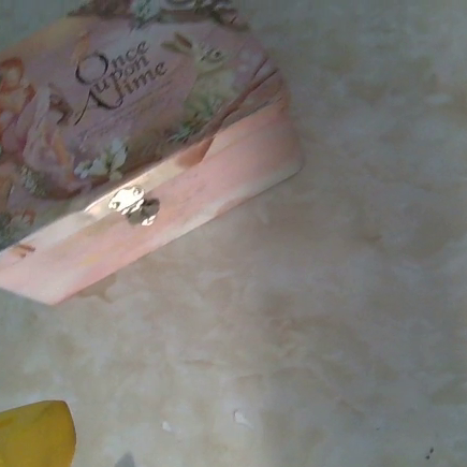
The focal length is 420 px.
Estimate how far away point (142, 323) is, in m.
0.315
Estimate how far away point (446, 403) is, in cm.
25.7
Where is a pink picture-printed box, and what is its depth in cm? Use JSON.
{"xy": [133, 120], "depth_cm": 27.4}
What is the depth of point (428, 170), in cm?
31.4
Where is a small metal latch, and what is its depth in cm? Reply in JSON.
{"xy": [128, 201], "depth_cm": 26.8}
